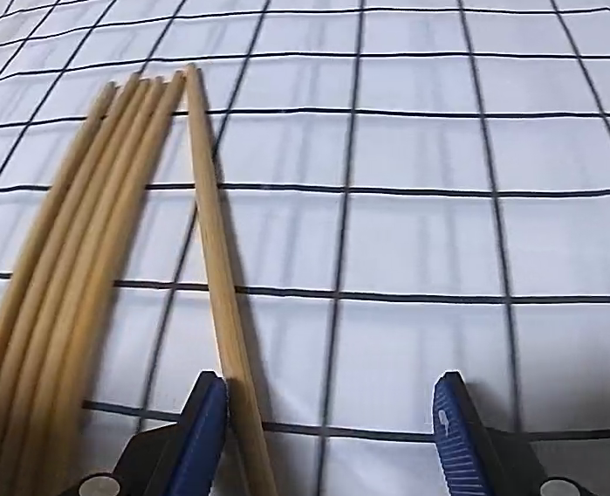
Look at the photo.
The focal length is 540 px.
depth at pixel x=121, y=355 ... 14 centimetres
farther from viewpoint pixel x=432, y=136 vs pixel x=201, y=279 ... Pixel x=432, y=136
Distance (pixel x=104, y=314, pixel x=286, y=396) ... 6 centimetres
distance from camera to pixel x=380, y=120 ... 19 centimetres
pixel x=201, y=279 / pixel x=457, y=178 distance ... 9 centimetres
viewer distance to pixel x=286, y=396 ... 13 centimetres
